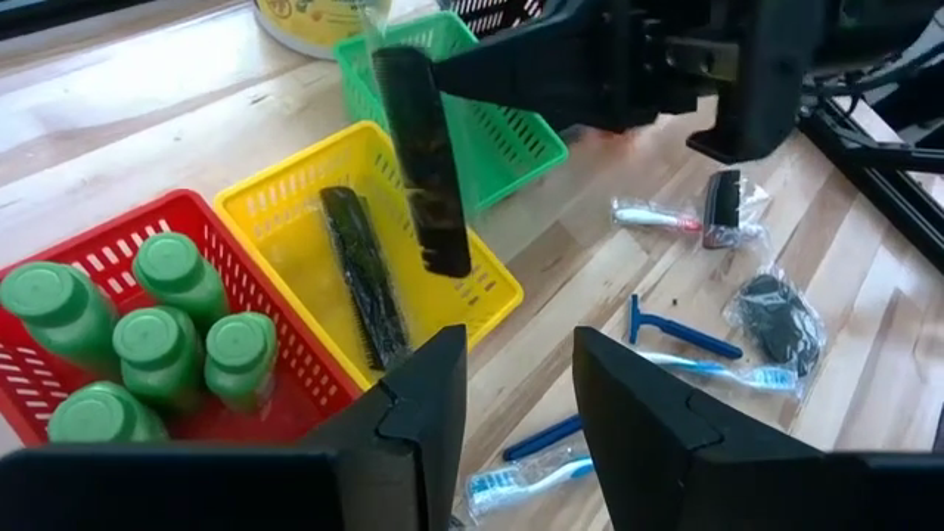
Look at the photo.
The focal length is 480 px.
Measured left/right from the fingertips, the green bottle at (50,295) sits 169 mm left.
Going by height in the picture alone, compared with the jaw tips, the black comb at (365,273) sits higher.
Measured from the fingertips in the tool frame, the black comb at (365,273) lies 83 mm left, 54 mm down and 197 mm forward.
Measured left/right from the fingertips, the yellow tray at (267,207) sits 137 mm left.
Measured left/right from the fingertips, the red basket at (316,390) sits 102 mm left.
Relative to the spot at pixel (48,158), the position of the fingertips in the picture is lower.
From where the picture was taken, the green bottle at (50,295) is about 177 mm away.
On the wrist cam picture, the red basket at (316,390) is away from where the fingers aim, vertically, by 103 mm down.
